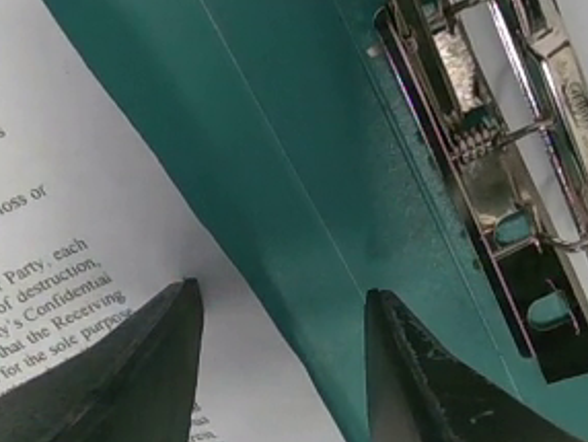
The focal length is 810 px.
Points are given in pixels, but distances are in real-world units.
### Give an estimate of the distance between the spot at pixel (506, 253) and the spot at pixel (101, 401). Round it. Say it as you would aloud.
nine centimetres

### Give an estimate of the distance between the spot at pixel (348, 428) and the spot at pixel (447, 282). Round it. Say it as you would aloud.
four centimetres

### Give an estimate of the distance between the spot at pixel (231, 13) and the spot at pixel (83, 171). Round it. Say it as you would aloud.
four centimetres

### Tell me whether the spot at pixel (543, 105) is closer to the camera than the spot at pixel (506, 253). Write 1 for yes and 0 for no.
1

